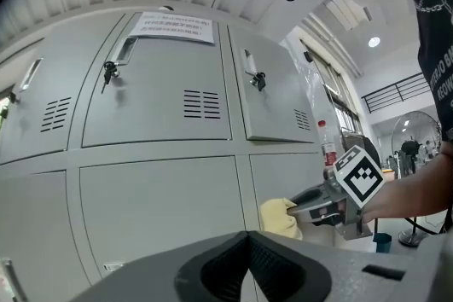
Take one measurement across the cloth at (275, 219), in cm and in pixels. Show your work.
Real size ≈ 6.7 cm
Edge pixels: (260, 221), (295, 218)
Size in the image = √((295 - 260)² + (221 - 218)²) = 35 px
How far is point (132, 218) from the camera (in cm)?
14.4
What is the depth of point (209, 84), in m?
0.236
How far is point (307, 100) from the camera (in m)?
0.412
